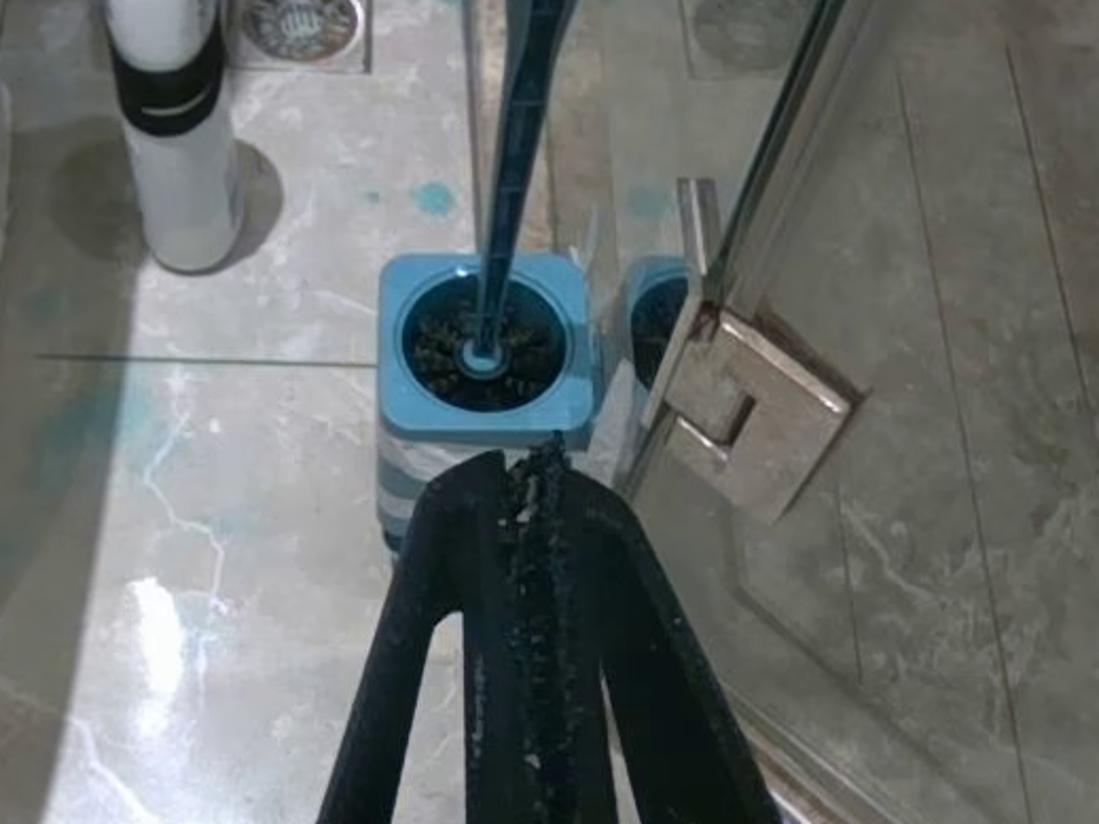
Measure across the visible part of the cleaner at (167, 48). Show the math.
Physical size: about 5.6 cm
Endpoints: (113, 57), (222, 41)
Apparent size = sqrt((222 - 113)^2 + (57 - 41)^2) = 110 px
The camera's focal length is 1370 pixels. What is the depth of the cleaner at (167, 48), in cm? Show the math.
Depth = focal length * physical size / apparent size = 1370 * 5.6 / 110 = 69.7 cm
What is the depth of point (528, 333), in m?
0.63
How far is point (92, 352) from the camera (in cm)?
80.8
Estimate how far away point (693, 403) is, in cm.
48.8
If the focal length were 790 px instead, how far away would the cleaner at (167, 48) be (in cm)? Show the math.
Depth = focal length * physical size / apparent size = 790 * 5.6 / 110 = 40.2 cm
